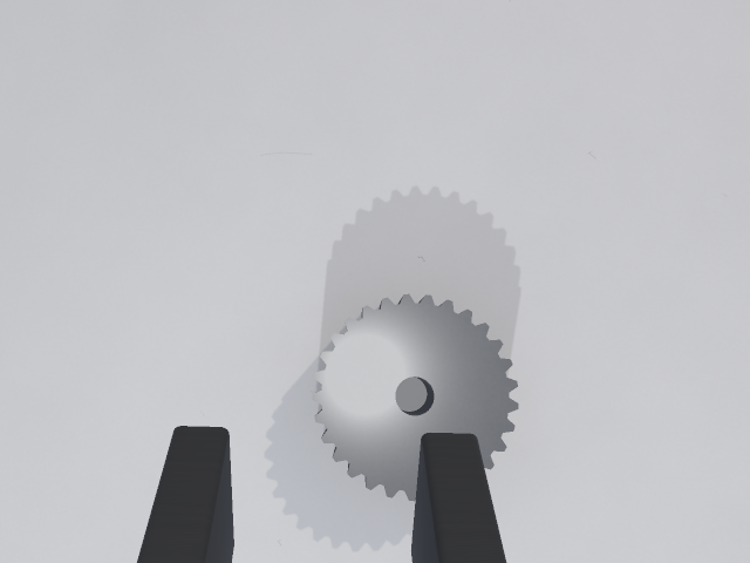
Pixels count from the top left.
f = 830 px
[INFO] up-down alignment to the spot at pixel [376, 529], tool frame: Down 76mm
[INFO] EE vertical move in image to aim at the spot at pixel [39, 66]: Up
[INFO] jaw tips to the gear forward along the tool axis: 78mm
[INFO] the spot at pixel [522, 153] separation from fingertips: 137mm
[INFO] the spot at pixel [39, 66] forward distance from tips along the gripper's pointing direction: 143mm
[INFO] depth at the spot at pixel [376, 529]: 221mm
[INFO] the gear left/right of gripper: Right
